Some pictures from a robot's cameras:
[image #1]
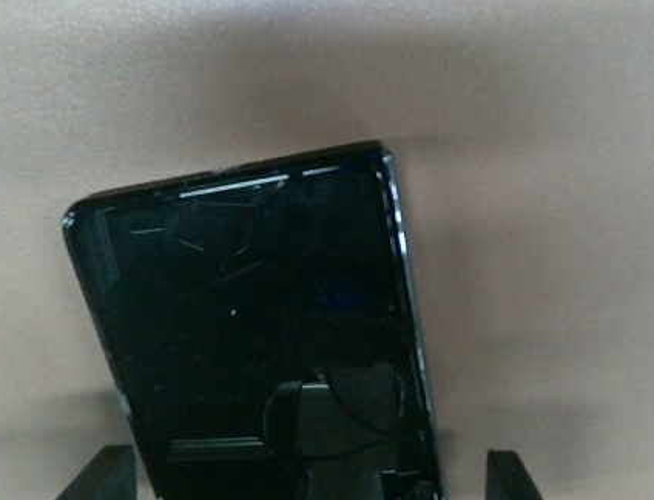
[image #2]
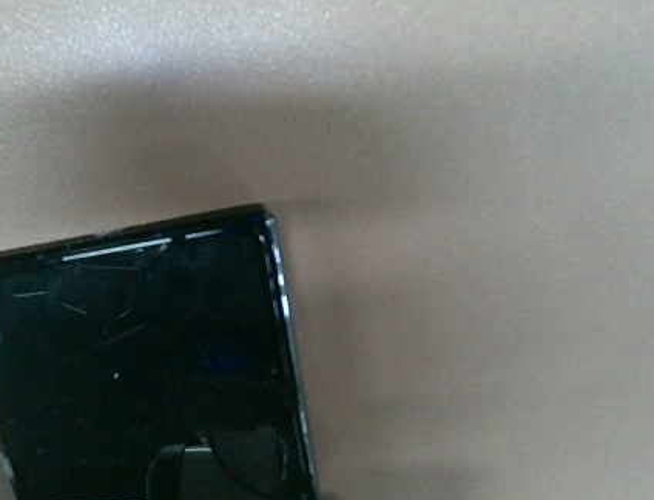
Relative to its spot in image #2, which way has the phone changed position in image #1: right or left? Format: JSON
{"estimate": "right"}
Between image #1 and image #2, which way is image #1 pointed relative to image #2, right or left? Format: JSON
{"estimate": "left"}
